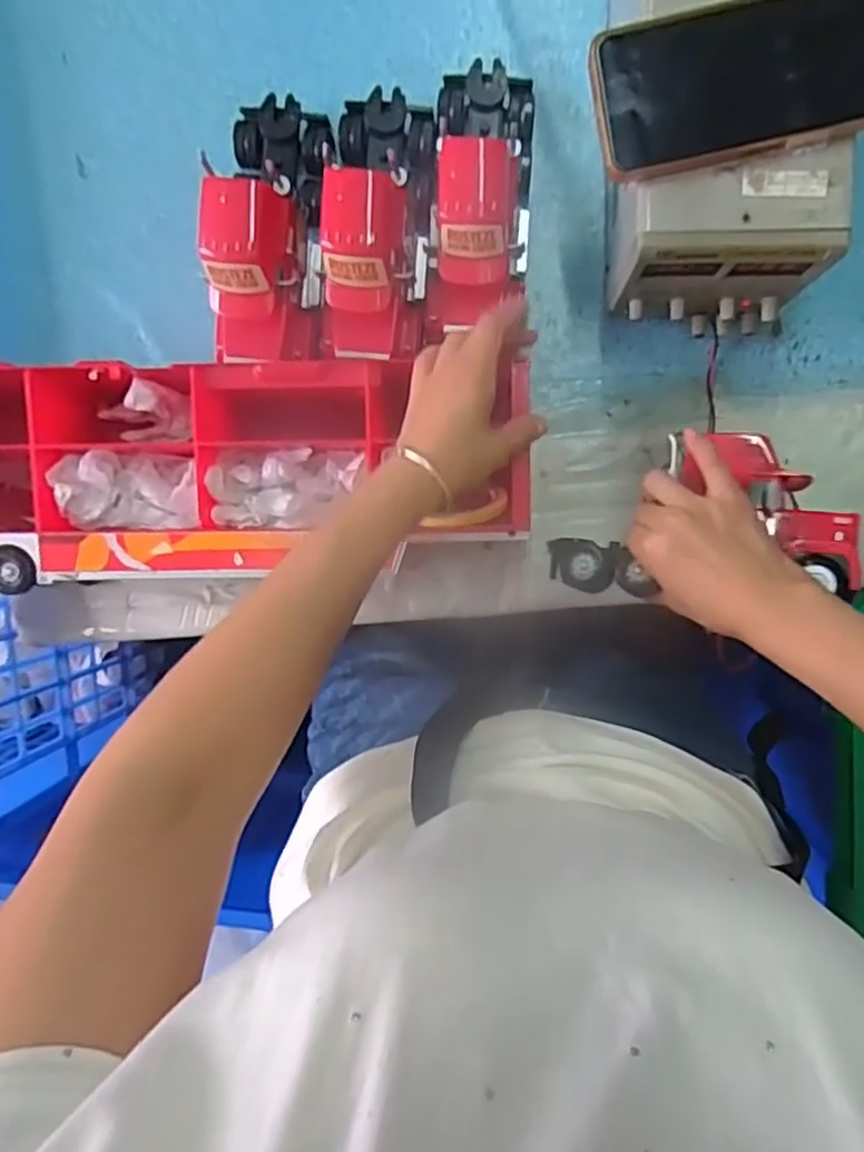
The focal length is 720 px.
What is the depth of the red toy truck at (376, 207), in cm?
52.1
